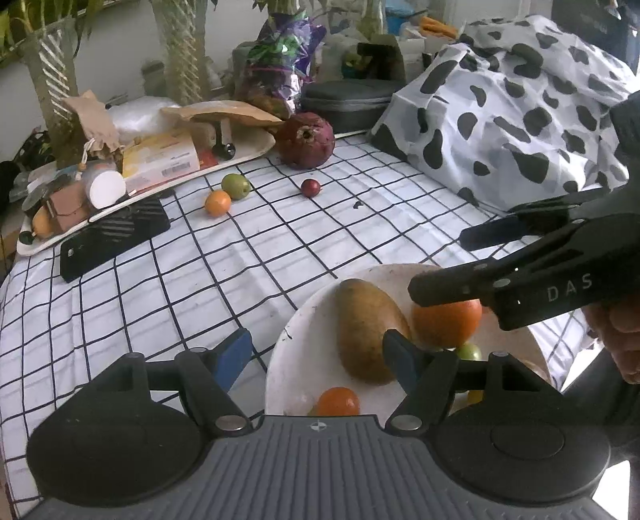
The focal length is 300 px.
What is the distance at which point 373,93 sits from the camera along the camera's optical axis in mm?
417

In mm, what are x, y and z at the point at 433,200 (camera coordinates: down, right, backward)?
(-83, 146, -350)

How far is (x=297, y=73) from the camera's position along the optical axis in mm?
411

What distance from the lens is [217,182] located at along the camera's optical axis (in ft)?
1.19

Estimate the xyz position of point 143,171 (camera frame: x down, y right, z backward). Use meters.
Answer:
(-0.124, -0.228, -0.329)

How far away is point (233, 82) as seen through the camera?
698mm

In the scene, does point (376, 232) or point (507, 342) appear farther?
point (376, 232)

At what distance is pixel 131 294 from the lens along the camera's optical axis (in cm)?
23.8

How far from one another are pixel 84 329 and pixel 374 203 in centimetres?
33.7

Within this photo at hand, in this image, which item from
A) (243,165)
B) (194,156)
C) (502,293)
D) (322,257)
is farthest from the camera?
(243,165)

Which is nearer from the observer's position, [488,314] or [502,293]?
[502,293]

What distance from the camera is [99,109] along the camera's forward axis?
0.32 meters

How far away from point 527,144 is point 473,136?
95 mm

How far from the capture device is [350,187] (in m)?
0.36

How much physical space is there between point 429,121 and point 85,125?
486 millimetres

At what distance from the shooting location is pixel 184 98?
0.41 metres

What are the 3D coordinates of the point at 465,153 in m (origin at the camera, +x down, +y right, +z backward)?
(-0.162, 0.213, -0.368)

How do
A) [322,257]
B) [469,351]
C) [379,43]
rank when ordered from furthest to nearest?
[379,43], [322,257], [469,351]

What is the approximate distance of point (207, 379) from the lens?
0.261ft

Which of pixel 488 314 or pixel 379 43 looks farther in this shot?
pixel 379 43

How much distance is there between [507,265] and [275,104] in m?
0.44

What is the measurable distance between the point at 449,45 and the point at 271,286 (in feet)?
1.74
